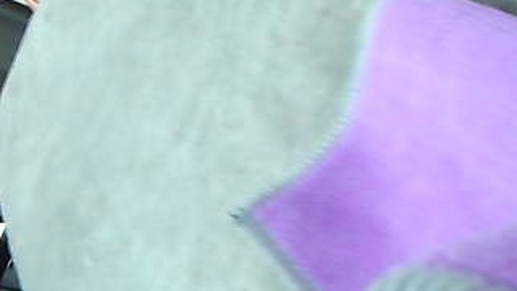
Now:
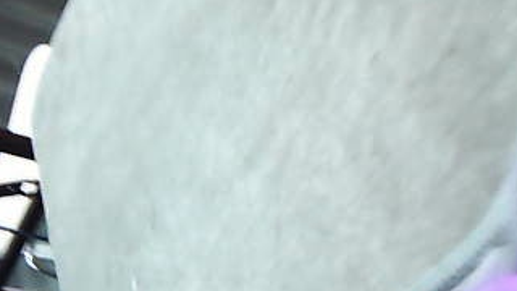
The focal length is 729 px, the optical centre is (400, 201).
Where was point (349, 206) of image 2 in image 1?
[256, 146]
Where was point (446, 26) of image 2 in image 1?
out of view
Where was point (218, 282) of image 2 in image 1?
[158, 236]
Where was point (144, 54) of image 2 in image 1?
[89, 73]
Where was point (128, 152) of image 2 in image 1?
[78, 157]
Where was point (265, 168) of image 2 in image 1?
[192, 137]
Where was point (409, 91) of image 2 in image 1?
[295, 49]
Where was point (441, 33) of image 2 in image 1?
[316, 1]
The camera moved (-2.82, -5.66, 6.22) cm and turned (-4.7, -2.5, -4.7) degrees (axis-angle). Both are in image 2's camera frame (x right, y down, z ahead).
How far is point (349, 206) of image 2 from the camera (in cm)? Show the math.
In image 1: (256, 146)
Lens distortion: small
Corrected for the turn = (256, 146) rotated by (4.7, 2.5, 4.7) degrees = (295, 76)
Parallax in y = 76 - 206 = -130 px
Pixels from centre = 76 - 201 = -125 px
Depth = (focal length * move down - pixels from centre * move ahead) / parallax = (729 * (-5.66) - (-125) * 6.22) / (-130) = (-4126.14 - (-777.5)) / (-130) = -3348.64 / (-130) = 25.8 cm
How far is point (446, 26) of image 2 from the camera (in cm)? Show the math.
In image 1: out of view, so can't triangulate
Depth: about 24.4 cm
